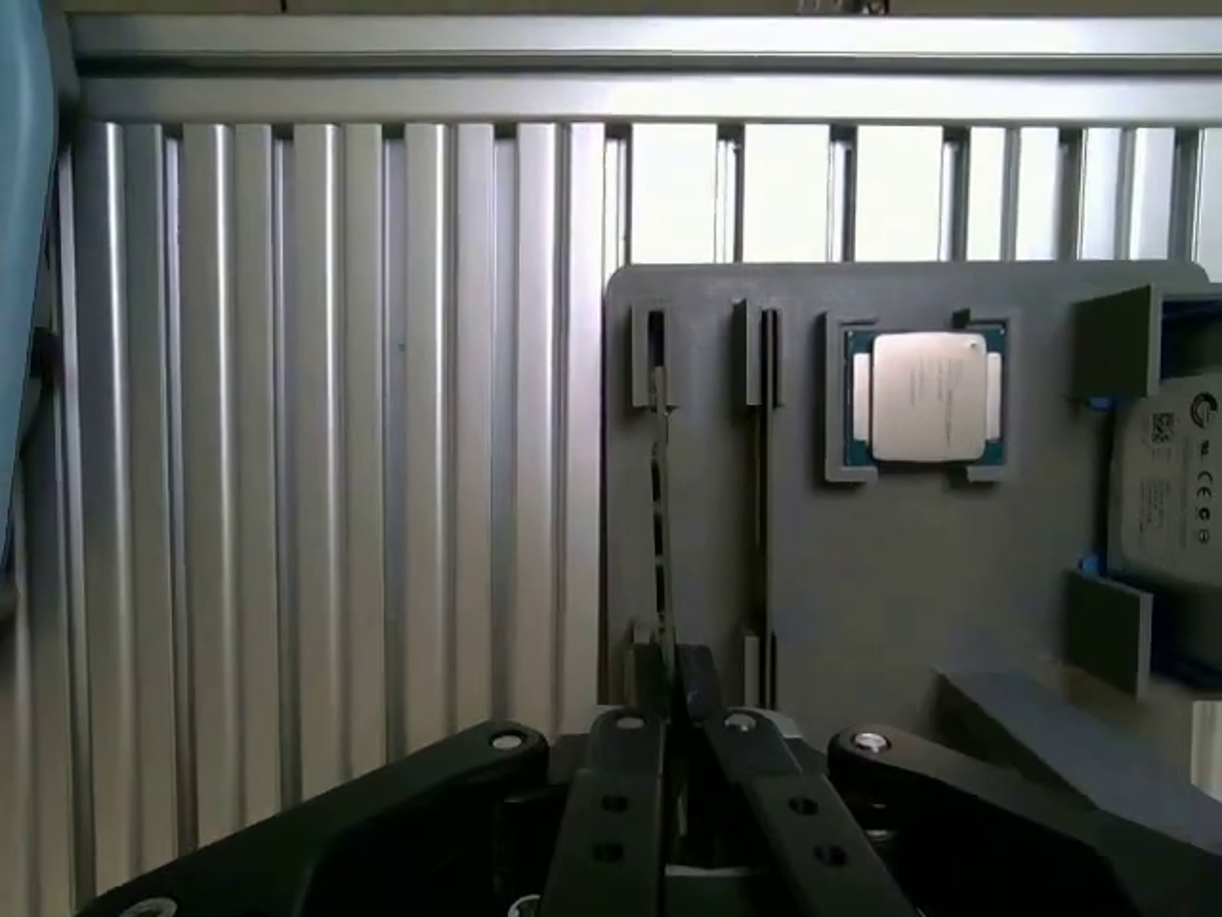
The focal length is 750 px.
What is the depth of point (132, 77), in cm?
26.9
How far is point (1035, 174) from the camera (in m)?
0.265
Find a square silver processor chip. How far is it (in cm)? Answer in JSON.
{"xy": [927, 373], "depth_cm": 24.7}
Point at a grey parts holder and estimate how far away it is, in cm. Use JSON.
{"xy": [919, 572], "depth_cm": 26.5}
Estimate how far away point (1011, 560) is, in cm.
26.4
